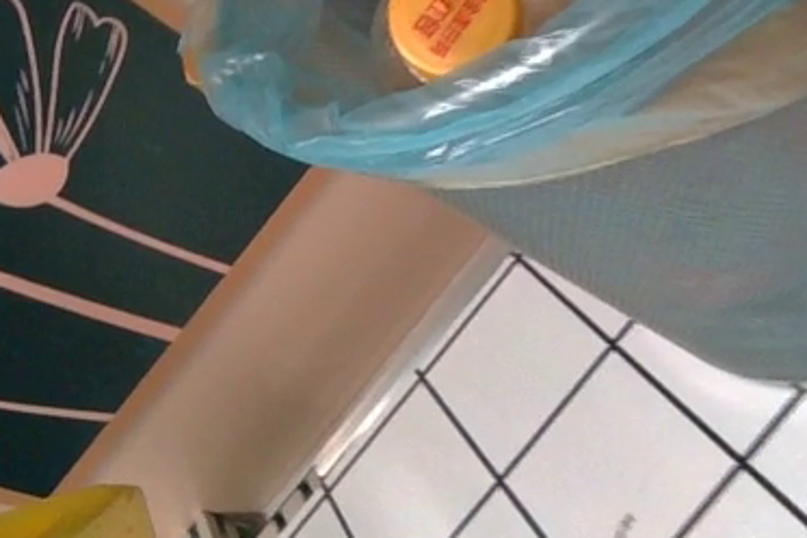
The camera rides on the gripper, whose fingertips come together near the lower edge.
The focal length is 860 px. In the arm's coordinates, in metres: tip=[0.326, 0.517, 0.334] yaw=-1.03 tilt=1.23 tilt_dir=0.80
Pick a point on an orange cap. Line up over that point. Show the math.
Orange cap: pixel (451, 14)
Going straight down, the gripper lands: below the image
Offset right in the image ~ -0.018 m
Offset up in the image ~ 0.121 m
Image right, in the arm's axes = (cos(yaw), sin(yaw)) = (cos(-1.03), sin(-1.03)) = (0.515, -0.857)
Image up, in the arm's axes = (-sin(yaw), cos(yaw)) = (0.857, 0.515)
Move = offset right * image right + offset up * image up = -0.018 * (0.515, -0.857) + 0.121 * (0.857, 0.515) = (0.094, 0.078) m
Goal = tip + move = (0.326, 0.517) + (0.094, 0.078) = (0.420, 0.595) m
Length of the move = sqrt(0.094**2 + 0.078**2) = 0.122 m
Lined up already (within 0.02 m)? 0.122 >= 0.02, so no
